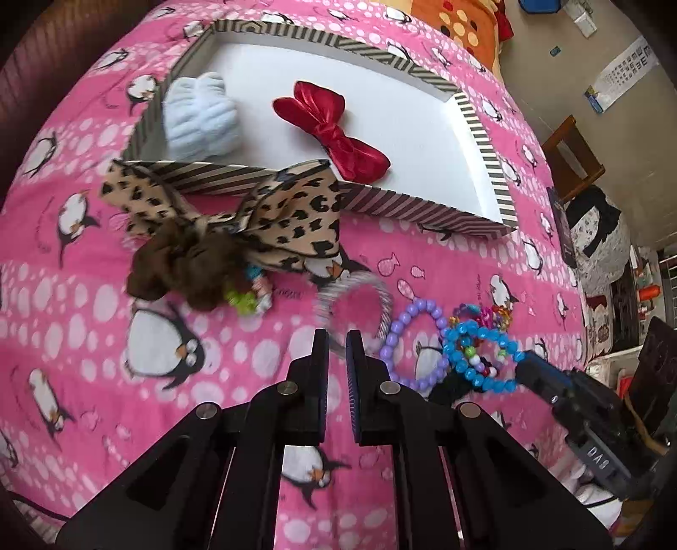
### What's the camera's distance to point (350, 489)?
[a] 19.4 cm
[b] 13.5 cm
[b] 13.5 cm

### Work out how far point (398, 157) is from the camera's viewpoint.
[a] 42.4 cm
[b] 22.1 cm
[b] 22.1 cm

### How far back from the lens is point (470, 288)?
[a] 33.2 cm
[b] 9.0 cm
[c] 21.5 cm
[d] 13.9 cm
[c] 21.5 cm

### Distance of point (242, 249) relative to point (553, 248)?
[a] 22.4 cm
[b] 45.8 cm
[b] 45.8 cm

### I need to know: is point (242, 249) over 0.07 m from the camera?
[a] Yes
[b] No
[a] Yes

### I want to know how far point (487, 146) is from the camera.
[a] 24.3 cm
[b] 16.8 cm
[a] 24.3 cm

